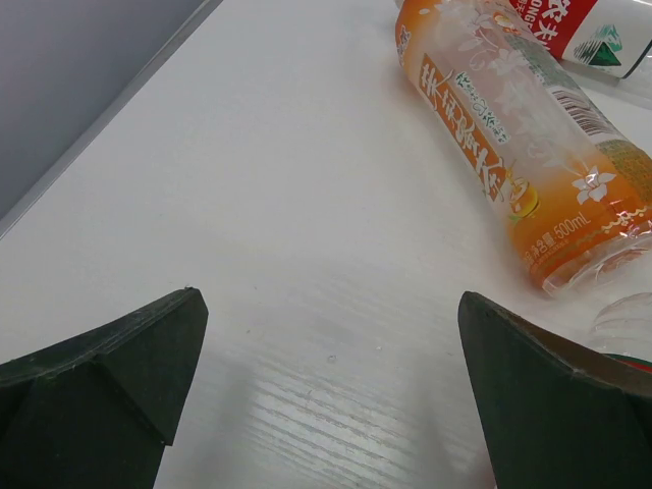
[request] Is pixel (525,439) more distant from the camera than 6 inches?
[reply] no
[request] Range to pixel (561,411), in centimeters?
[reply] 7.6
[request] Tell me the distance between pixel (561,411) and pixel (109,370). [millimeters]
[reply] 88
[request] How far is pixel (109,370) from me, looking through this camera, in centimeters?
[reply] 9.2
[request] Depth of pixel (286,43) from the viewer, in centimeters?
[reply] 30.3
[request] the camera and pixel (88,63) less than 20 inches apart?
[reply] yes
